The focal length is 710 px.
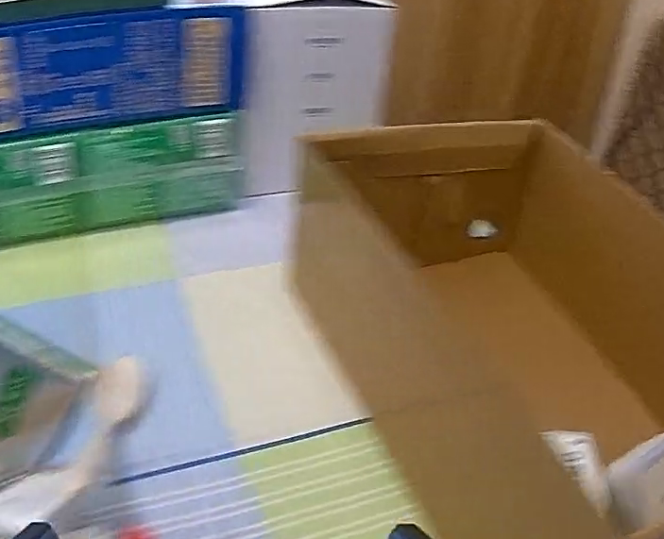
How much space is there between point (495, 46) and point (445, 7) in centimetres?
10.7

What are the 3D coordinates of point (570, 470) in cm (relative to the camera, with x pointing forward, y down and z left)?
(26.1, 7.6, -9.6)

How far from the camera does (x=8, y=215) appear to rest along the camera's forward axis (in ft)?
1.701

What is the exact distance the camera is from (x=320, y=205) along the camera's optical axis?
0.455 m

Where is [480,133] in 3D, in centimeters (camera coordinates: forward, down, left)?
(52.1, -10.4, -11.3)

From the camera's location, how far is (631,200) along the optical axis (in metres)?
0.472

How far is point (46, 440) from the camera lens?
37.2 centimetres

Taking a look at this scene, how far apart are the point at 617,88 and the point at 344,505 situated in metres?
0.877

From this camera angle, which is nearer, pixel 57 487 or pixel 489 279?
pixel 57 487

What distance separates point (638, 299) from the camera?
0.481m

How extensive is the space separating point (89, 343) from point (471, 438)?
0.273 m

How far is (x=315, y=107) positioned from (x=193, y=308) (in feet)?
0.720

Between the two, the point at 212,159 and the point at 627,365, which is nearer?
the point at 627,365

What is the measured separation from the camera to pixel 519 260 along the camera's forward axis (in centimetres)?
60.6

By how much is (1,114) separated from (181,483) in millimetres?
306

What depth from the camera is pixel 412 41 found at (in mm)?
836

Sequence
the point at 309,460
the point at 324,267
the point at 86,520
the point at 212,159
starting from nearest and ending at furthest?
the point at 86,520, the point at 309,460, the point at 324,267, the point at 212,159

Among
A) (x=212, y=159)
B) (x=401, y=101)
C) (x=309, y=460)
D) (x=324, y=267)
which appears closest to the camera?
(x=309, y=460)

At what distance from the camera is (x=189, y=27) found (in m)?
0.506

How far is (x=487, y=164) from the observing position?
0.542 meters

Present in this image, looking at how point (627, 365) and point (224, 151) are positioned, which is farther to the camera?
point (224, 151)

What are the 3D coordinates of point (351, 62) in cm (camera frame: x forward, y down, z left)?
(60.1, -18.1, -2.1)

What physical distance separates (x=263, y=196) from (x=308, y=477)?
0.311m
